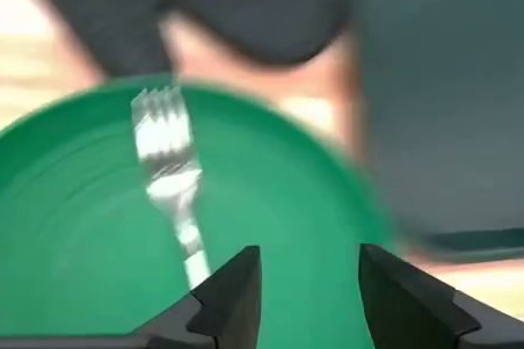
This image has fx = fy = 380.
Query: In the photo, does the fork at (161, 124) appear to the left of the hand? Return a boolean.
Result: True
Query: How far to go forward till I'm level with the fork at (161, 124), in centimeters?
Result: 13.8cm
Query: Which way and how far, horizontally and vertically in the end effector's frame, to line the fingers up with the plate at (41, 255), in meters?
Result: 0.141m to the left; 0.046m down
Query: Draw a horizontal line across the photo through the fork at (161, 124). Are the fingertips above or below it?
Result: Below
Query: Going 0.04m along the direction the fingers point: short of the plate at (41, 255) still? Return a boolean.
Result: True
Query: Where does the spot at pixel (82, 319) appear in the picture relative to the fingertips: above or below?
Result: Below
